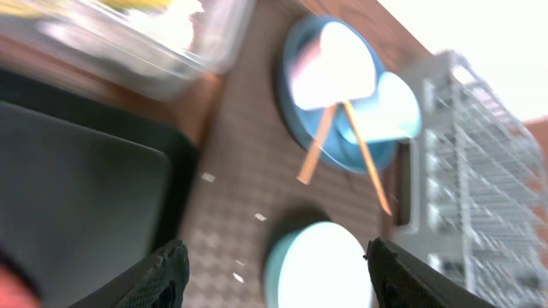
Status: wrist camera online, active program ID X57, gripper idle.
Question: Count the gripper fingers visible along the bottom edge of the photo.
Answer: There are two gripper fingers visible.

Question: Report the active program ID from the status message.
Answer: The active program ID is X57.

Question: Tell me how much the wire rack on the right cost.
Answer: I can't tell the rack's price from the photo.

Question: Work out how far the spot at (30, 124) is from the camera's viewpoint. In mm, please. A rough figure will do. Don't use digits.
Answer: One hundred ninety-four millimetres.

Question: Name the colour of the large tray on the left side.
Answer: Black

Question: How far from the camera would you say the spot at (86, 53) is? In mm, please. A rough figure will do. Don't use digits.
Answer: Two hundred three millimetres.

